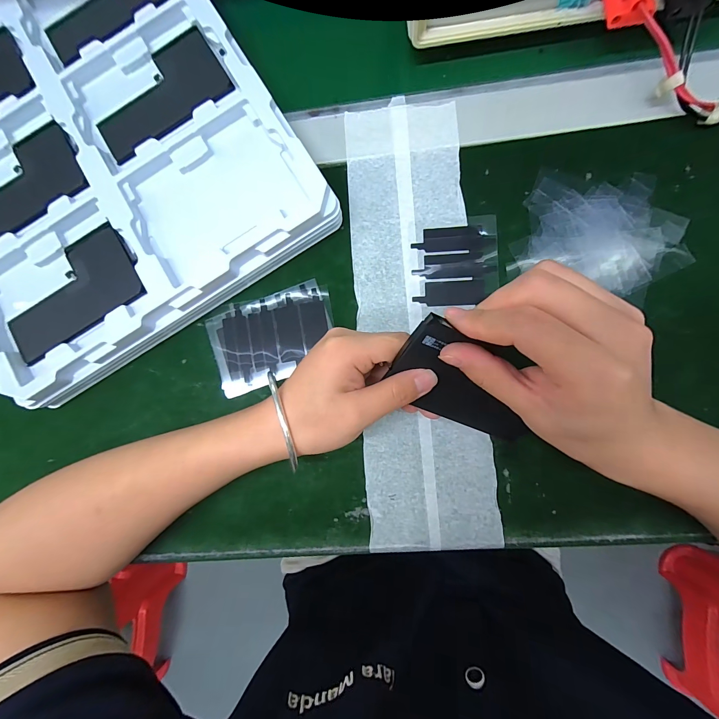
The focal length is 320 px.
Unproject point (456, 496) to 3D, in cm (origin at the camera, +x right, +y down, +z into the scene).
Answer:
(6.9, 9.8, 23.1)

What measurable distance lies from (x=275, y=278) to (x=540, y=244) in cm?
20.5

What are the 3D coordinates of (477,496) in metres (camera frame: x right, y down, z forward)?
(0.084, 0.097, 0.230)

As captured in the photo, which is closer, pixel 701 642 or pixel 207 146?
pixel 207 146

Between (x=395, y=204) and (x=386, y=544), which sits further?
(x=395, y=204)

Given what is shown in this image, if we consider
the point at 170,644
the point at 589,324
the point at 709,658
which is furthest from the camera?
the point at 170,644

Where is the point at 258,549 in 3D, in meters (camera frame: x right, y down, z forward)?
(-0.074, 0.140, 0.238)

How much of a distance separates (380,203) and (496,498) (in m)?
0.238

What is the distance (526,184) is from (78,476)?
368 millimetres

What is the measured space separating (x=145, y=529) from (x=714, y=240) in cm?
43.1

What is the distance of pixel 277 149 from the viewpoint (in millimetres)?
243

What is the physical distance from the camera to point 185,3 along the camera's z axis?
0.250 metres

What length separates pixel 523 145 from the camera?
0.814 ft

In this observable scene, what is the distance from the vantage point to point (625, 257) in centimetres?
23.3

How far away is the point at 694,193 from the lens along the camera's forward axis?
23.4cm

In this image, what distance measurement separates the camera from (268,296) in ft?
0.843

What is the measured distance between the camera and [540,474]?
8.93 inches

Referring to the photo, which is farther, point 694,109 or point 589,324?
point 694,109

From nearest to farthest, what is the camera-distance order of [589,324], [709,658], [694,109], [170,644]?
1. [589,324]
2. [694,109]
3. [709,658]
4. [170,644]

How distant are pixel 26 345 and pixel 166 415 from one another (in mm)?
121

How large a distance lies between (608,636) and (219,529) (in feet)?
4.055

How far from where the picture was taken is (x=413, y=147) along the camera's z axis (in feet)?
0.838

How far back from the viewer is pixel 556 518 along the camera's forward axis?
22.3 cm
